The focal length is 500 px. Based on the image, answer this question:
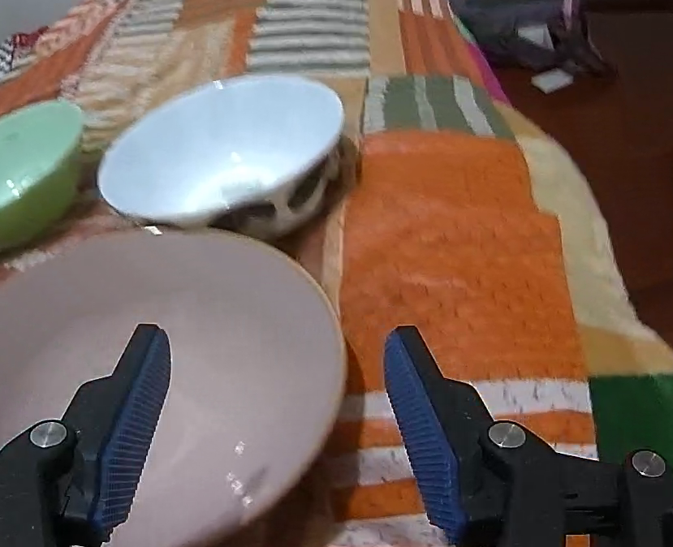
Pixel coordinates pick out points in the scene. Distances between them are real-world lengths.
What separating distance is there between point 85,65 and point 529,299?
539 mm

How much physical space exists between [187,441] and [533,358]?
13.6 centimetres

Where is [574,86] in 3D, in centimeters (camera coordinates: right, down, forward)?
(76.4, -55.6, 137.0)

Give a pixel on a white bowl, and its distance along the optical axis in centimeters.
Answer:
[223,158], 32.0 centimeters

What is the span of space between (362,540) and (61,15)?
189.9 centimetres

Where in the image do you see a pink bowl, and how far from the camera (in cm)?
(234,368), 20.0 cm

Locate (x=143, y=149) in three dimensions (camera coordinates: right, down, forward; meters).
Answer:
(-0.122, -0.078, 0.295)

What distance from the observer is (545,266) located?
7.87 inches

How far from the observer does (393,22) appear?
496 millimetres

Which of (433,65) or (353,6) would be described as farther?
(353,6)

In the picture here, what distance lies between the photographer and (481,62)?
0.456 m

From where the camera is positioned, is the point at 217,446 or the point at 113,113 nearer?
the point at 217,446

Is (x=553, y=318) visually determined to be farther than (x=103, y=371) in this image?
No

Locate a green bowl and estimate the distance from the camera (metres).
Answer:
(3, 174), 0.337 metres

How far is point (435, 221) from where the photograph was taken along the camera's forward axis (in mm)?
226

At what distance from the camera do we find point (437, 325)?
19.0 centimetres

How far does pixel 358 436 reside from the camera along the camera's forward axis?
0.172m

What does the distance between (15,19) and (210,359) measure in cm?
188.6

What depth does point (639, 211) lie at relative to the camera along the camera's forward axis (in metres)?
1.040

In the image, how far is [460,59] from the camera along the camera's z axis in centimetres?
45.0
